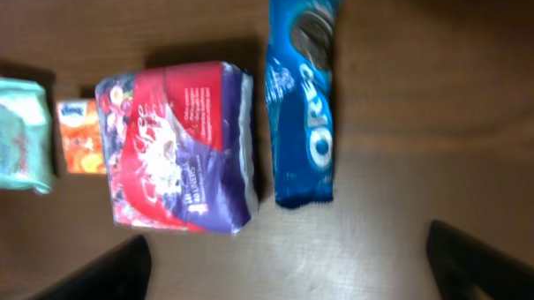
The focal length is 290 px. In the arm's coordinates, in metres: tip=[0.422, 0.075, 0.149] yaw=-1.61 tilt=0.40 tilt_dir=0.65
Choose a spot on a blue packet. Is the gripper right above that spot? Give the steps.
Blue packet: pixel (303, 7)
Where the gripper would land: (325, 172)
Gap right in the picture ≈ -0.018 m
Gap up in the picture ≈ 0.119 m
Picture right, in the arm's axes = (cos(yaw), sin(yaw)) = (cos(-1.61), sin(-1.61)) = (-0.039, -0.999)
Picture up, in the arm's axes = (-sin(yaw), cos(yaw)) = (0.999, -0.039)
Move = gap right * picture right + gap up * picture up = -0.018 * (-0.039, -0.999) + 0.119 * (0.999, -0.039) = (0.120, 0.013) m
New position = tip + move = (0.422, 0.075) + (0.120, 0.013) = (0.542, 0.088) m
Length of the move = sqrt(0.120^2 + 0.013^2) = 0.121 m
Lined up (within 0.02 m)? 0.121 >= 0.02, so no
